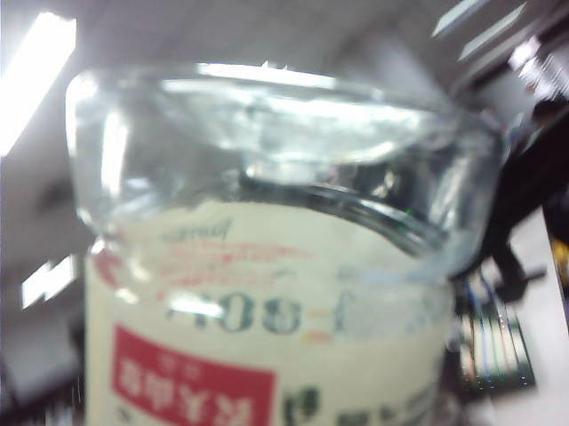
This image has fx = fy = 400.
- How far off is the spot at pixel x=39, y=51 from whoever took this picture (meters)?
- 1.623 m
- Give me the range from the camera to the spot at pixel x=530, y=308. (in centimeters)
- 104.4 cm
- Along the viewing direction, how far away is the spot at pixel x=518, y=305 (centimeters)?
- 109.4 cm
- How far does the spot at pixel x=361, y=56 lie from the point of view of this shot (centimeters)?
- 355.7 cm
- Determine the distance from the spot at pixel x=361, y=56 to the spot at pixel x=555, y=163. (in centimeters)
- 348.9 cm
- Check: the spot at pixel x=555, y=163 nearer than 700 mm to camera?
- yes
